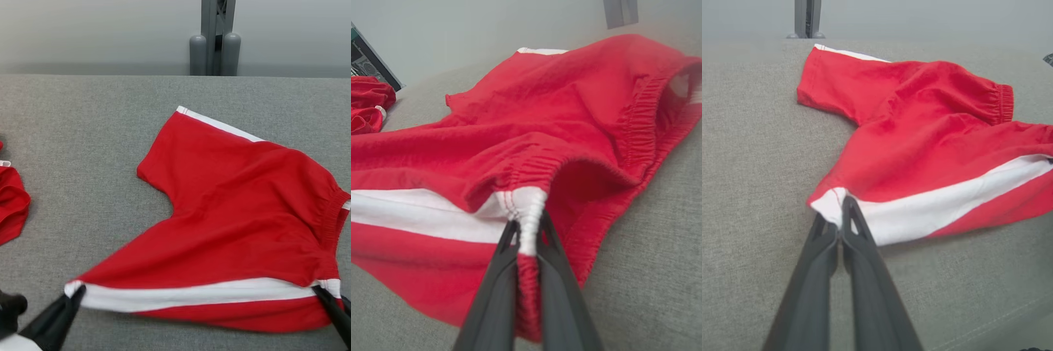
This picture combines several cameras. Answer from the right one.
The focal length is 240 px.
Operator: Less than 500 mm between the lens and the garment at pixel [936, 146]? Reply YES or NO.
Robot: YES
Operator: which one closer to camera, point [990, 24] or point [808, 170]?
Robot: Point [808, 170]
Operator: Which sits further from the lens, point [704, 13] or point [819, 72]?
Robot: Point [704, 13]
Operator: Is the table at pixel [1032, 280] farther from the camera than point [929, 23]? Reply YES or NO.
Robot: NO
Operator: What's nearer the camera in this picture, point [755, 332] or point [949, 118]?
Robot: Point [755, 332]
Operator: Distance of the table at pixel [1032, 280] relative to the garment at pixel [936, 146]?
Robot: Approximately 173 mm
